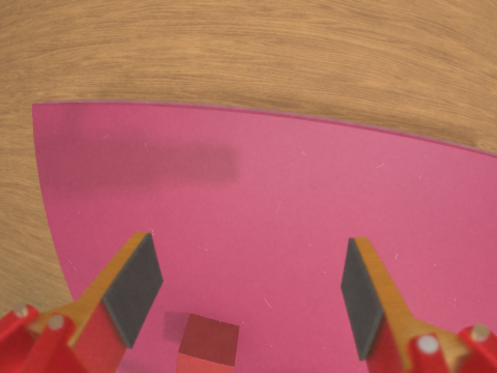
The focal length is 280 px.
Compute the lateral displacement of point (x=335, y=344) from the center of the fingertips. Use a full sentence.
Measured sideways from the fingers, the position of point (x=335, y=344) is 7.3 cm to the right.

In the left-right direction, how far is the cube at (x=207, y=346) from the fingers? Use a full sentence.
The sideways correction needed to align the end effector with the cube at (x=207, y=346) is 5.7 cm to the left.

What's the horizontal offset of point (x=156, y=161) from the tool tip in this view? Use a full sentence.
Lining my fingers up with point (x=156, y=161) takes a sideways move of 8.2 cm to the left.

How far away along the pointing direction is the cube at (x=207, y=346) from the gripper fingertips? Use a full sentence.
The cube at (x=207, y=346) lies ahead of the gripper tips, along the gripper axis, by 7.3 cm.

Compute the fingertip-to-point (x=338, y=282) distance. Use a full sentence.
The gap from the gripper tips to point (x=338, y=282) is around 16.9 cm.

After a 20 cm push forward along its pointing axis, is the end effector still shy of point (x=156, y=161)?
no

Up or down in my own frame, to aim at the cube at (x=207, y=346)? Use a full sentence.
Per the wrist feed, pointing the jaws at the cube at (x=207, y=346) needs a move down.

